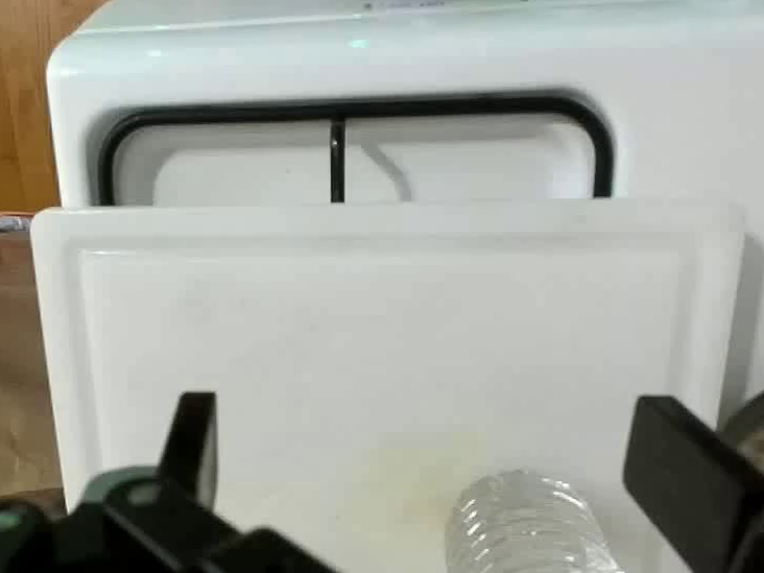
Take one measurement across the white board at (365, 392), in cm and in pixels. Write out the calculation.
Physical size ≈ 28.5 cm
Edge pixels: (51, 383), (716, 404)
Size in pixels = √((716 − 51)² + (404 − 383)²) = 665 px
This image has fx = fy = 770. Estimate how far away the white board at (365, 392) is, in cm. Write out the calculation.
Depth = focal length × physical size ÷ size in pixels = 770 × 28.5 ÷ 665 = 33.0 cm
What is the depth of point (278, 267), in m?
0.320
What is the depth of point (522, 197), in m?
0.325
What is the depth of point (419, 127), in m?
0.320
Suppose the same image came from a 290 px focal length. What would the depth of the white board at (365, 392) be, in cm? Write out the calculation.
Depth = focal length × physical size ÷ size in pixels = 290 × 28.5 ÷ 665 = 12.4 cm
